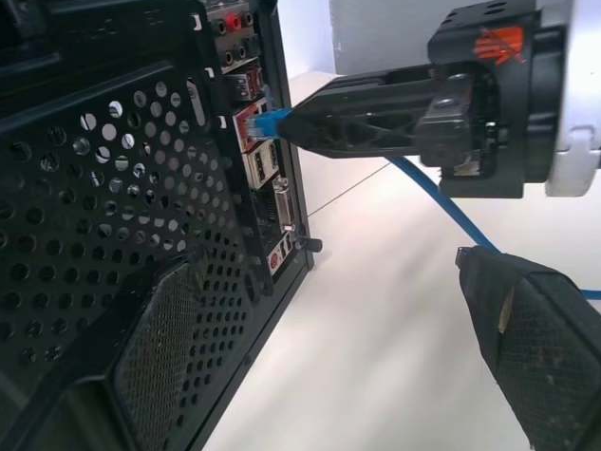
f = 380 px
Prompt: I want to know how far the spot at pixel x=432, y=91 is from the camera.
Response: That's 120 mm.

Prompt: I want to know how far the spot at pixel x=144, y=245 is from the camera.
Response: That's 135 mm.

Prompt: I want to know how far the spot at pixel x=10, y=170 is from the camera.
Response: That's 93 mm.

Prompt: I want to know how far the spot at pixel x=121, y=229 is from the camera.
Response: That's 125 mm.

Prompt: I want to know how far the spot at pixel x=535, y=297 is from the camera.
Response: That's 68 mm.

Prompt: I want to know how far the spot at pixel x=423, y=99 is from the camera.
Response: That's 122 mm.

